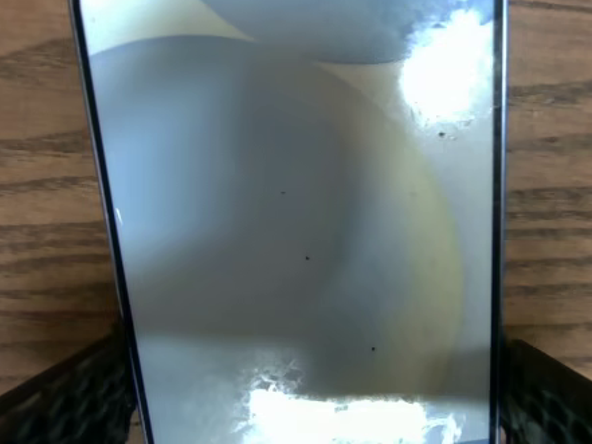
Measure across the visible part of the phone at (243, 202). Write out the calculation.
Physical size ≈ 7.7 cm
Edge pixels: (104, 202), (502, 202)
Apparent size = 502 - 104 = 398 px
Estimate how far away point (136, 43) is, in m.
0.075
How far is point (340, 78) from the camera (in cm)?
7.6
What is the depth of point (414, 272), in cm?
8.4
